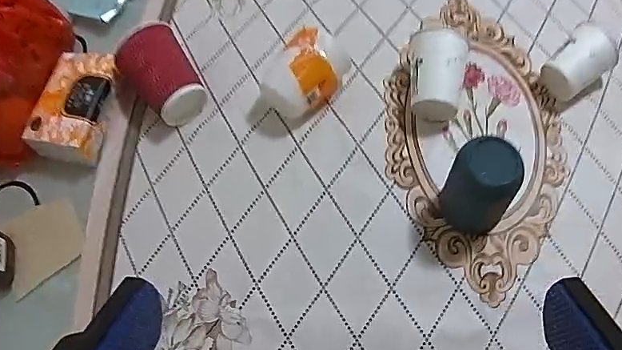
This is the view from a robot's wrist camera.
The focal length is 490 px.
Using clock directions with 12 straight ahead, is the ornate oval medallion nearer 9 o'clock or 3 o'clock for someone in front of the camera facing it? Answer: 9 o'clock
Which way, left or right, would the dark red ribbed paper cup at <161, 73> travel in the picture if someone kicked it straight at the orange-and-white cup at <303, 81>? Answer: Right
To push the dark red ribbed paper cup at <161, 73> away from the ornate oval medallion, which side of the dark red ribbed paper cup at <161, 73> does my hand go on, right or left, from the camera's view? Answer: Right
If a robot misplaced the orange-and-white cup at <303, 81> onto the dark teal cup at <483, 185>'s location, which direction in the image fixes it, left or right? Answer: Left
Trimming the image from the top edge downward, which of the orange-and-white cup at <303, 81> or the dark teal cup at <483, 185> stays visible longer? Answer: The dark teal cup
